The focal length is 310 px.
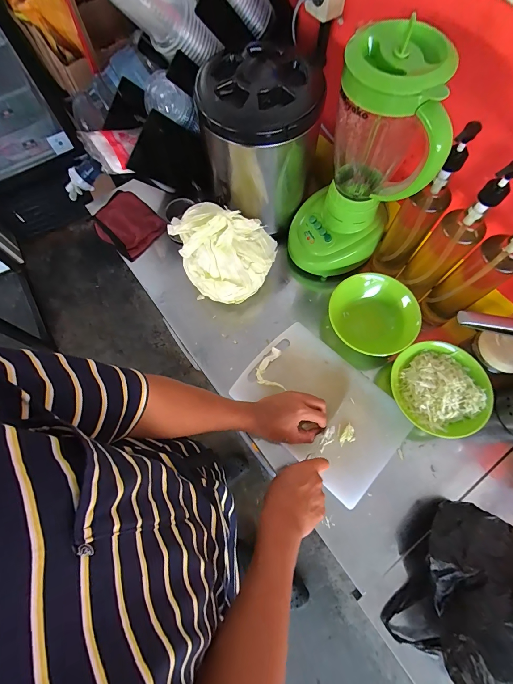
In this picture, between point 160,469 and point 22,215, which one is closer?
point 160,469

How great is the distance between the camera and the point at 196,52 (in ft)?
1.82

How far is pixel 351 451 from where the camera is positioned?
22.43 inches

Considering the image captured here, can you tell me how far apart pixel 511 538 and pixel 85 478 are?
1.894 feet

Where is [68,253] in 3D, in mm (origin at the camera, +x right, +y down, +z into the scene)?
(-925, -434, 1527)

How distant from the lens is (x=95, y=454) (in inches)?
9.74

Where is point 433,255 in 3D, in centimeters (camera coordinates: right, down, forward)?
(31.1, -15.2, 54.6)

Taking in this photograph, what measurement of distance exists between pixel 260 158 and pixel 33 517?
61.0cm

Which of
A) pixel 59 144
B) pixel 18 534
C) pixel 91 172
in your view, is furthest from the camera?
pixel 59 144

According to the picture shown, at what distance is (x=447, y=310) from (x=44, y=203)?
5.466 ft

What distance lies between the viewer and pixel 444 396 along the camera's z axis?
54.6cm

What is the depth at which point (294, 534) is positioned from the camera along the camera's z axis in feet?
1.37

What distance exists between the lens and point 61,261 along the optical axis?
1.54 meters

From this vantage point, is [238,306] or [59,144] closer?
[238,306]

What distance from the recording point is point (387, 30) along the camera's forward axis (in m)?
0.39

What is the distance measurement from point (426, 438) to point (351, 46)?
2.160 feet

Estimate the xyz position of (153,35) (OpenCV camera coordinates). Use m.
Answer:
(-0.176, -0.523, 0.530)

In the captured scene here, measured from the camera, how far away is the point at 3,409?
0.25 meters

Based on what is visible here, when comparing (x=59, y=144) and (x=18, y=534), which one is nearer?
(x=18, y=534)

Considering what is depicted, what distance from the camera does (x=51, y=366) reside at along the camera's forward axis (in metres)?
0.31

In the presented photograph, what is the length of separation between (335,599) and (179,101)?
5.092 ft

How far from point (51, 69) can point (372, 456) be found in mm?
1545

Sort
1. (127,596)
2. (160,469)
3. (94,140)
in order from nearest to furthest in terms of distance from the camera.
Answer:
(127,596)
(160,469)
(94,140)
